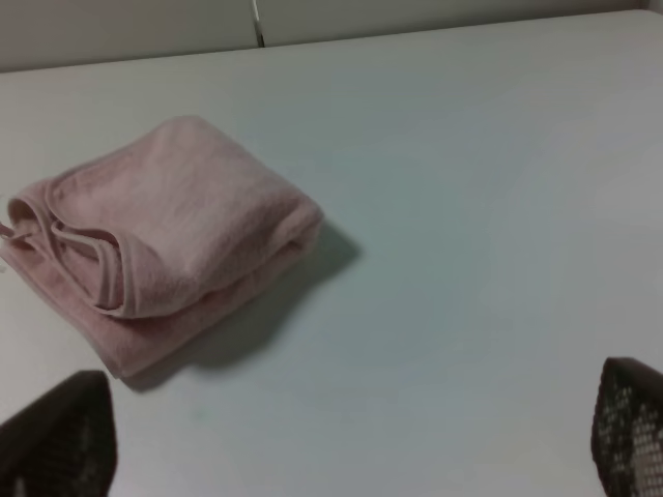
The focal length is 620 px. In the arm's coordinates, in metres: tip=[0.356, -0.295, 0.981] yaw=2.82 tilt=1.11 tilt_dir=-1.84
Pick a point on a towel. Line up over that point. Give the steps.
Towel: at (166, 238)
Going straight down, the gripper lands: below the image
Error right in the image ~ -0.138 m
Error up in the image ~ 0.234 m
Image right, in the arm's axes = (cos(yaw), sin(yaw)) = (cos(2.82), sin(2.82)) = (-0.949, 0.316)
Image up, in the arm's axes = (-sin(yaw), cos(yaw)) = (-0.316, -0.949)
Move = error right * image right + error up * image up = -0.138 * (-0.949, 0.316) + 0.234 * (-0.316, -0.949) = (0.057, -0.266) m
New position = tip + move = (0.356, -0.295) + (0.057, -0.266) = (0.413, -0.561) m
Length of the move = sqrt(0.057**2 + (-0.266)**2) = 0.272 m
Lined up to begin with (within 0.02 m)? 0.272 >= 0.02, so no
